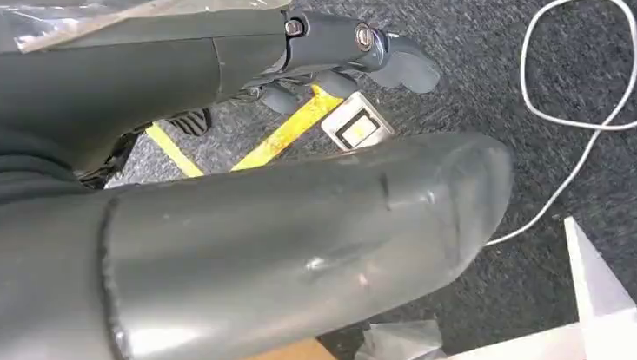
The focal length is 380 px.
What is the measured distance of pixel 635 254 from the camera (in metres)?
0.758

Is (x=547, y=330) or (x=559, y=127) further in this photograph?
(x=547, y=330)

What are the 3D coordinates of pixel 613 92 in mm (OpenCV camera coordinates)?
(511, -152, 631)

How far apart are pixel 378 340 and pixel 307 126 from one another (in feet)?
2.232

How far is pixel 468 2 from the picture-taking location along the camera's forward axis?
0.638 m

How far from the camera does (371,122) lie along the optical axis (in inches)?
31.73

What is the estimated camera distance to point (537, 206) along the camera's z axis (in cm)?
77.5

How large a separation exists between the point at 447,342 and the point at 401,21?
87.0 centimetres

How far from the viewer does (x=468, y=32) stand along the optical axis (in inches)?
26.05

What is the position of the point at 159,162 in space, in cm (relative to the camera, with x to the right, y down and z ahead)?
(-45.6, -5.0, 109.2)

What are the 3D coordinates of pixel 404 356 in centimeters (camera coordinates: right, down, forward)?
(25.5, 52.3, 110.7)

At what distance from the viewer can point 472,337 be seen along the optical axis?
101.9 centimetres

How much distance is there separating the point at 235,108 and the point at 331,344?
32.14 inches

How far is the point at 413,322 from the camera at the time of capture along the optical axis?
1063 mm

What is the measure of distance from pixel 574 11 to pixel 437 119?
0.283 m

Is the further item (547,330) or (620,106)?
(547,330)

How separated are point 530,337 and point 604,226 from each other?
14.60 inches

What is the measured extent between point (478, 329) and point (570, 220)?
41.1 cm

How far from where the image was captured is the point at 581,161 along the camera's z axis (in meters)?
0.702

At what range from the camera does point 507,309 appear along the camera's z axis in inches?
36.82

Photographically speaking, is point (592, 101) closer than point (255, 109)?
Yes
